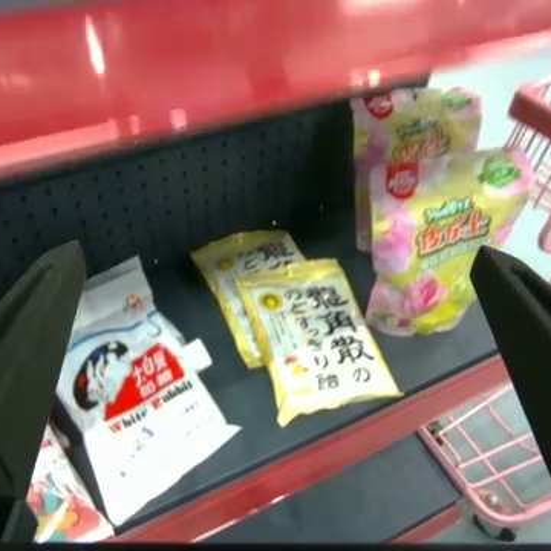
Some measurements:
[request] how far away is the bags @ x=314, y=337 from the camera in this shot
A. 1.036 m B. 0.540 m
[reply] B. 0.540 m
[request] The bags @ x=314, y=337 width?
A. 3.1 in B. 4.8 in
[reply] B. 4.8 in
